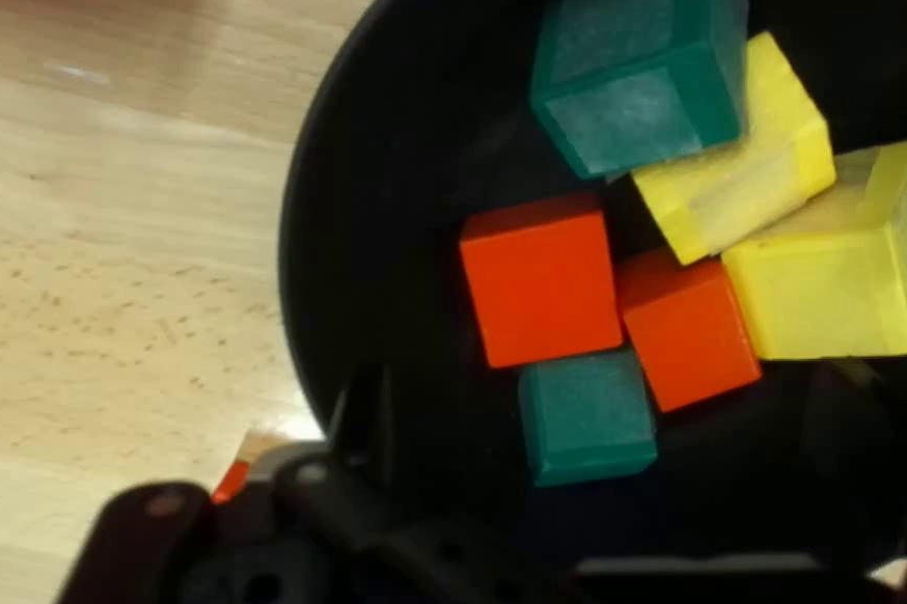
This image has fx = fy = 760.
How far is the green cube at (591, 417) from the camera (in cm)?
21.0
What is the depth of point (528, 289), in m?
0.20
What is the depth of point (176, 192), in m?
0.22
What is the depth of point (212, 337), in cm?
24.2
